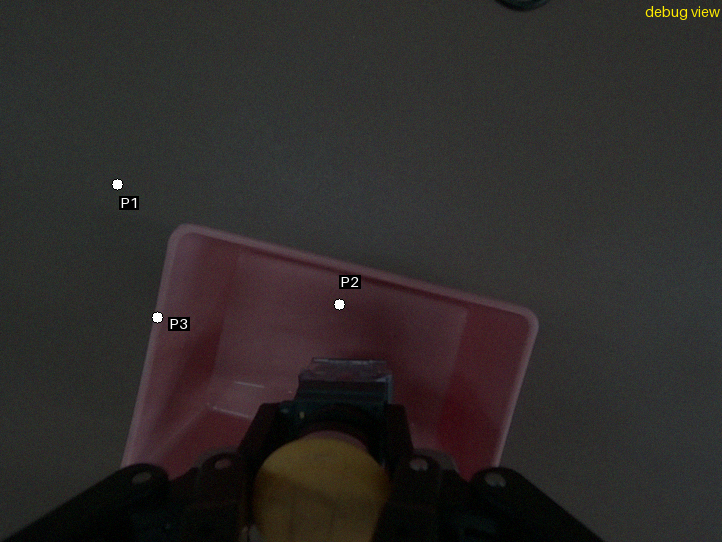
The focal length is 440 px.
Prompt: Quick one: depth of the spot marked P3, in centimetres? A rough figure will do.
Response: roughly 16 cm

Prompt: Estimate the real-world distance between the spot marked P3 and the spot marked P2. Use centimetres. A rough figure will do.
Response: roughly 10 cm

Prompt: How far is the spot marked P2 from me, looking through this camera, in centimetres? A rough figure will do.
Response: roughly 24 cm

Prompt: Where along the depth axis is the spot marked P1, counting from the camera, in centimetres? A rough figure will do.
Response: roughly 23 cm

